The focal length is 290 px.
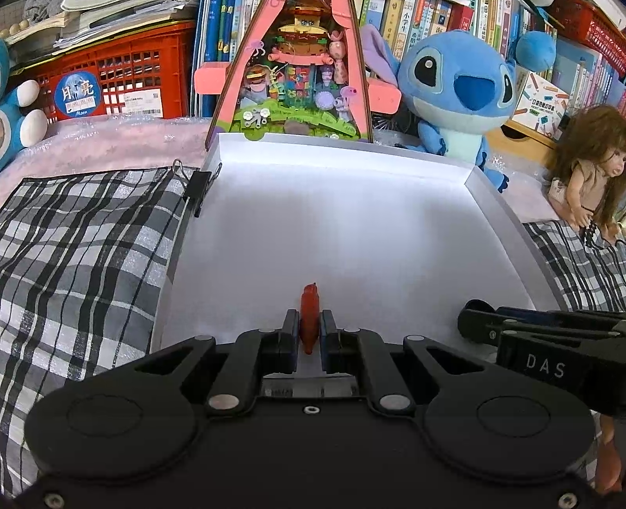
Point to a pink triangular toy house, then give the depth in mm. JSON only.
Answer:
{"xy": [297, 78], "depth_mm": 254}

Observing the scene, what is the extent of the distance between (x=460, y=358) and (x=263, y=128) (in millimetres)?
270

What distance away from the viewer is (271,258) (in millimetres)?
202

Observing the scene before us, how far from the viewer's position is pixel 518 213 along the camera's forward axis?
0.313m

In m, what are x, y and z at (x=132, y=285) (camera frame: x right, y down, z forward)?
(-0.113, 0.025, 0.160)

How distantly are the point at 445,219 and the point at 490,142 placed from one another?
23.0 cm

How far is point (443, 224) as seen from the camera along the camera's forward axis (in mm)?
258

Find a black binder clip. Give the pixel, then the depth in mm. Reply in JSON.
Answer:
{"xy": [198, 188], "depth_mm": 197}

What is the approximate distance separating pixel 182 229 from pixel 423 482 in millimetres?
180

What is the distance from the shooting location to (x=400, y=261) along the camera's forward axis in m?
0.219

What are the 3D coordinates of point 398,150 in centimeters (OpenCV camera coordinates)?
(9.2, -10.1, 28.7)

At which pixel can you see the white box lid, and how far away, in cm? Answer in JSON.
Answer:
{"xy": [352, 235], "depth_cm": 22.9}

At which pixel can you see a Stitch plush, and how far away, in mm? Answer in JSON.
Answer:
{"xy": [458, 90], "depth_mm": 237}

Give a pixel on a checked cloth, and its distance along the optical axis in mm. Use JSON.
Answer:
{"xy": [78, 255], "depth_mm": 171}

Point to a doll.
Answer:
[587, 172]

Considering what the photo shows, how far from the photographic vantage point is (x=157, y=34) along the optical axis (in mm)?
243

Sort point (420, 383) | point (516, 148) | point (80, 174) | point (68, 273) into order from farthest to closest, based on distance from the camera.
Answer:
1. point (516, 148)
2. point (80, 174)
3. point (68, 273)
4. point (420, 383)

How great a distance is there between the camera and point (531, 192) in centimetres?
36.3

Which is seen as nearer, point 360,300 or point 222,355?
point 222,355

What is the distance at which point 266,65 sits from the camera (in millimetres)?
246

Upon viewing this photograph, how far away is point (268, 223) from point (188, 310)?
0.092 meters

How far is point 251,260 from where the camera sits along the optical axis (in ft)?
0.649

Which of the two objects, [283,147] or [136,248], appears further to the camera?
[283,147]
